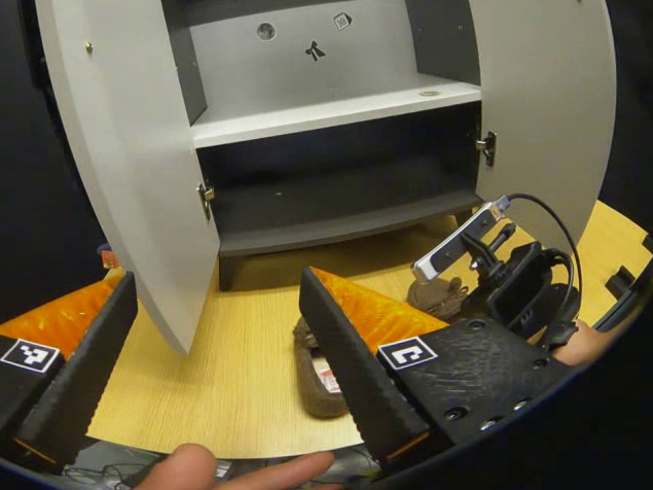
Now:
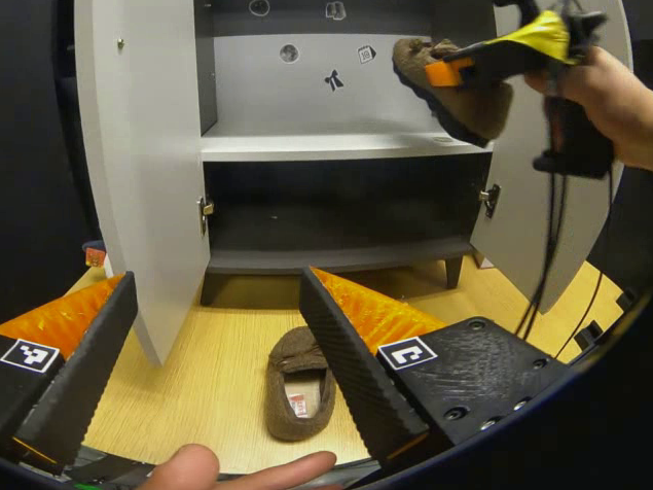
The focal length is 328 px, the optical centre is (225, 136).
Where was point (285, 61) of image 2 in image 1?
[263, 39]
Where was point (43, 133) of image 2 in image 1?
[41, 146]
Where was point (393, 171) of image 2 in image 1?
[388, 131]
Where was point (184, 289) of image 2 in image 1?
[198, 278]
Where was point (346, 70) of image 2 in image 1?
[325, 39]
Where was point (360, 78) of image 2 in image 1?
[340, 45]
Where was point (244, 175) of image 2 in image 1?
[241, 156]
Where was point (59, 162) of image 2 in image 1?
[61, 171]
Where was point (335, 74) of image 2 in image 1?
[315, 45]
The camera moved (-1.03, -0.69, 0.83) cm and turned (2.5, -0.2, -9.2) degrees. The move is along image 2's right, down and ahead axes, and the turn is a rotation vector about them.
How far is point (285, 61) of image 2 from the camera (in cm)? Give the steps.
Same point in image 1: (263, 39)
Lens distortion: too large to triangulate
Depth ≈ 68.8 cm
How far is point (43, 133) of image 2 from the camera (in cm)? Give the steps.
Same point in image 1: (41, 146)
Lens distortion: too large to triangulate
Depth ≈ 83.9 cm
